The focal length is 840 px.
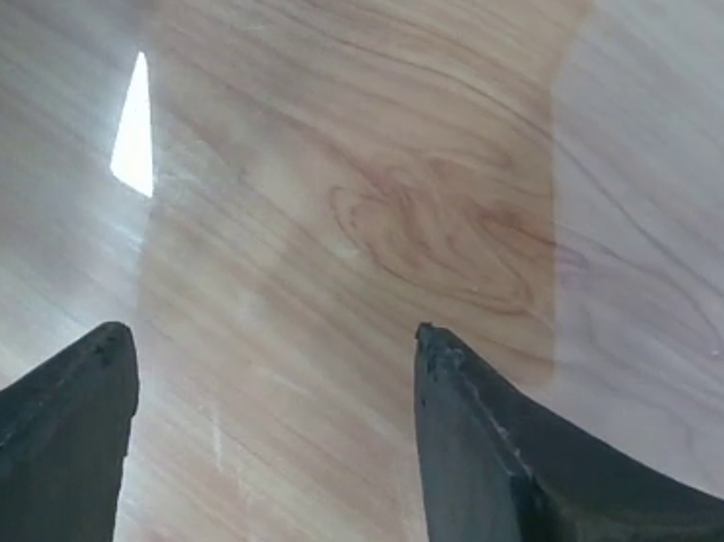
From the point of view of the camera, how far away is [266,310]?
183mm

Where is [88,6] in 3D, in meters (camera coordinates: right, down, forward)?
(-0.058, -0.056, 0.173)

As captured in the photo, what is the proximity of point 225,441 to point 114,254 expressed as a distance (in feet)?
0.165

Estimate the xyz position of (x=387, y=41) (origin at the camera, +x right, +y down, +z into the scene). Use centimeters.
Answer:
(0.5, -4.5, 16.3)

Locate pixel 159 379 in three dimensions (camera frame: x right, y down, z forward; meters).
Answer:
(-0.047, 0.025, 0.193)

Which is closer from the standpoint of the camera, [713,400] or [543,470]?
[543,470]

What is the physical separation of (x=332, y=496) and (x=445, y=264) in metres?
0.061

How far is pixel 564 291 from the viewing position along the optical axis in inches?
6.68

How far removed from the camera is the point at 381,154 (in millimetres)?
169

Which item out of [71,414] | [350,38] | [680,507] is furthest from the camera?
[350,38]

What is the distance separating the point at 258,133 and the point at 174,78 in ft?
0.070

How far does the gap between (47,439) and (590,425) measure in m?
0.115

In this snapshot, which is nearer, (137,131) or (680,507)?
(680,507)

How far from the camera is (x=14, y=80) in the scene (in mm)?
180

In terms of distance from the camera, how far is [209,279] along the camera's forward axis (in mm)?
184

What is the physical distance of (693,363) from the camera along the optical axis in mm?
169

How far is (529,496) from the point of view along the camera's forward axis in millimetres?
76

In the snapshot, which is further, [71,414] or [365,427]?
[365,427]

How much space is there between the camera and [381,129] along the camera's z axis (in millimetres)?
168

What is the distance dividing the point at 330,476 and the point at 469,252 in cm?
6.1

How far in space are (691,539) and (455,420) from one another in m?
0.062

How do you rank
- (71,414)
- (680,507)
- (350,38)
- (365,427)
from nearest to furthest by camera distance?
1. (680,507)
2. (71,414)
3. (350,38)
4. (365,427)

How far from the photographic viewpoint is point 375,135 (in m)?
0.169
